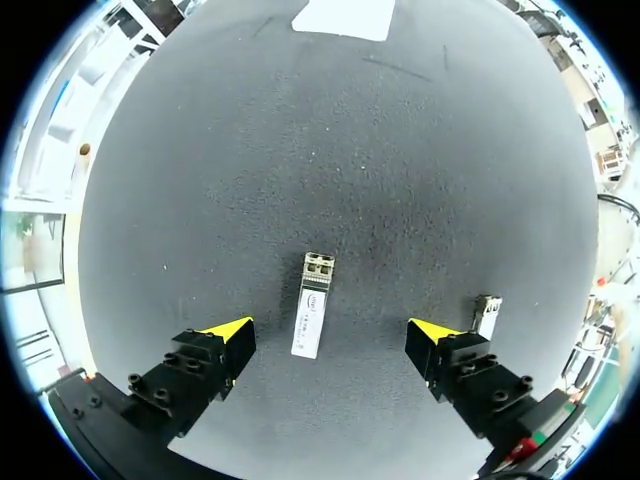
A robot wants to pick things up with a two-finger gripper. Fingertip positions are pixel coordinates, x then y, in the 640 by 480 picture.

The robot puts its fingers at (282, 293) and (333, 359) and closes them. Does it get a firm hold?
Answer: No

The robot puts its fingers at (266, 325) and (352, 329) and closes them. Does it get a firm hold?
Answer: Yes

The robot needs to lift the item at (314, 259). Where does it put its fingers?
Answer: [[278, 302], [345, 315]]

